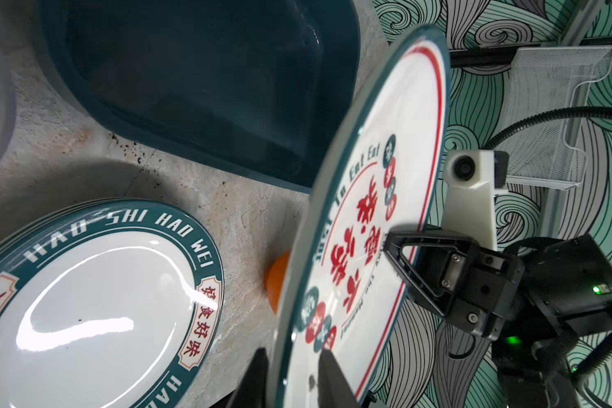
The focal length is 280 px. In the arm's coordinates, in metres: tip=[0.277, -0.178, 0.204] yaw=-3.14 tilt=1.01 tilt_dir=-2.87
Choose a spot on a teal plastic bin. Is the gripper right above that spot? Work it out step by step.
Teal plastic bin: at (202, 56)
Going straight down, the gripper lands at: (72, 250)
Offset right in the picture ~ 0.130 m
Offset up in the picture ~ 0.137 m
Picture right, in the arm's axes = (cos(yaw), sin(yaw)) = (cos(-3.14), sin(-3.14)) = (-1.000, -0.002)
Picture up, in the arm's axes = (-sin(yaw), cos(yaw)) = (0.002, -1.000)
Move = offset right * picture right + offset up * picture up = 0.130 * (-1.000, -0.002) + 0.137 * (0.002, -1.000) = (-0.130, -0.137) m
Goal = tip + move = (0.277, -0.178) + (-0.130, -0.137) = (0.147, -0.315) m
Length of the move = sqrt((-0.130)**2 + (-0.137)**2) = 0.189 m
Lined up (within 0.02 m)? 0.189 >= 0.02, so no
